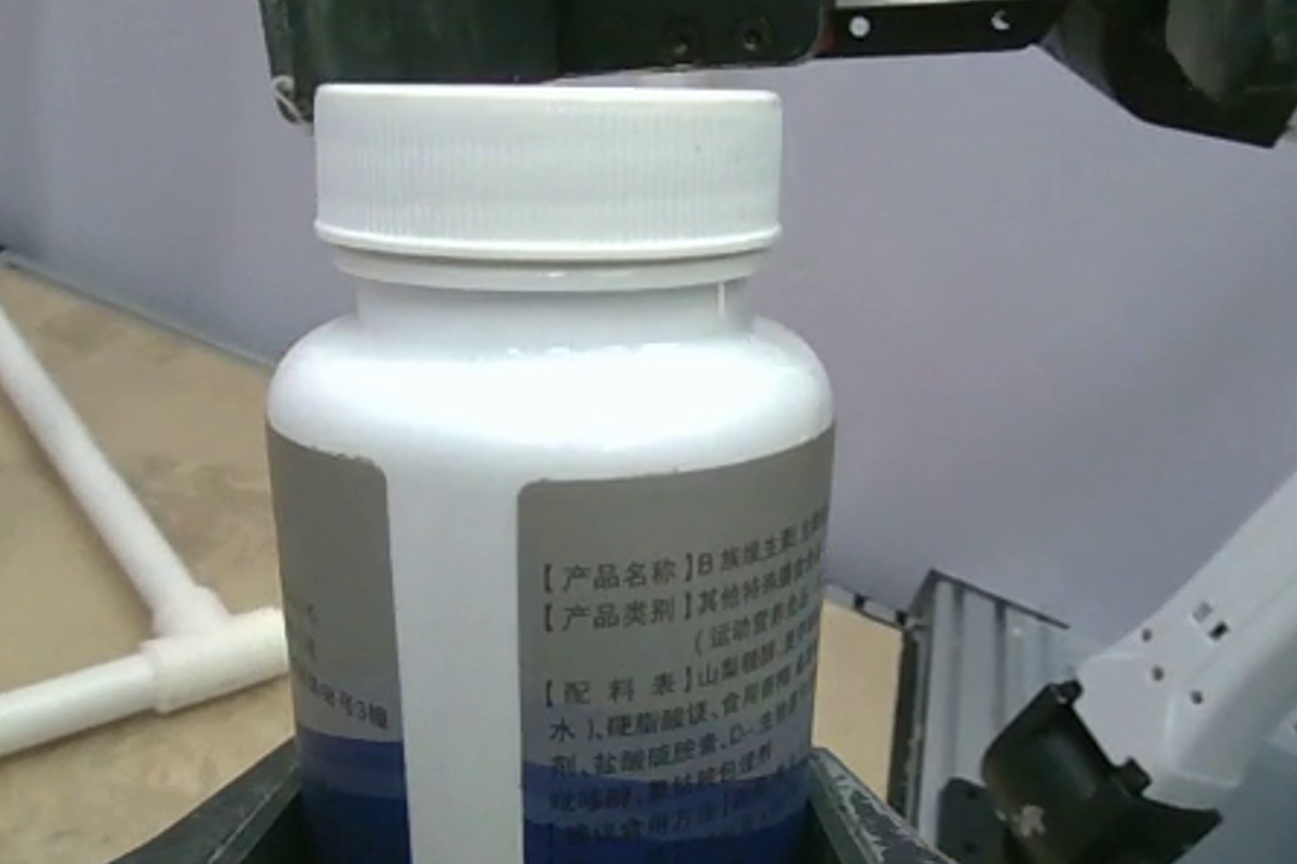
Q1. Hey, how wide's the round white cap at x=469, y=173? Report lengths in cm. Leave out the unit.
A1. 1.2

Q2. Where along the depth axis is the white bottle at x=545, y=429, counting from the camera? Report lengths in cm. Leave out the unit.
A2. 9.2

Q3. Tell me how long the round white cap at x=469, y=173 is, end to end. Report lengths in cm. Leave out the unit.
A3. 3.5

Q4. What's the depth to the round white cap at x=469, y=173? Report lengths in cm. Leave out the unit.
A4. 8.8

